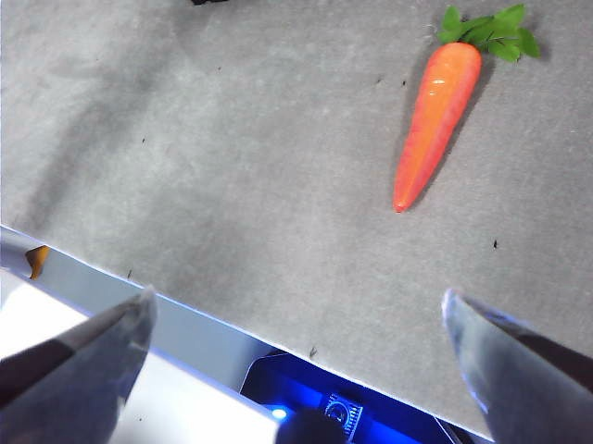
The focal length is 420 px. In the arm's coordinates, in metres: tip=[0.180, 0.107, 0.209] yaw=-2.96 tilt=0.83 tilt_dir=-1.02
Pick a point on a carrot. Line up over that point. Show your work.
Carrot: pixel (435, 121)
Spot straight below the gripper: (401, 354)
Error right in the image ≈ 0.045 m
Error up in the image ≈ 0.170 m
Image right, in the arm's axes = (cos(yaw), sin(yaw)) = (cos(-2.96), sin(-2.96)) = (-0.984, -0.181)
Image up, in the arm's axes = (-sin(yaw), cos(yaw)) = (0.181, -0.984)
Move = error right · image right + error up · image up = 0.045 · (-0.984, -0.181) + 0.170 · (0.181, -0.984) = (-0.014, -0.175) m
New position = tip + move = (0.180, 0.107) + (-0.014, -0.175) = (0.166, -0.068) m
Distance to move = √((-0.014)² + (-0.175)²) = 0.176 m
Lined up before moving (within 0.02 m)? 0.176 ≥ 0.02, so no
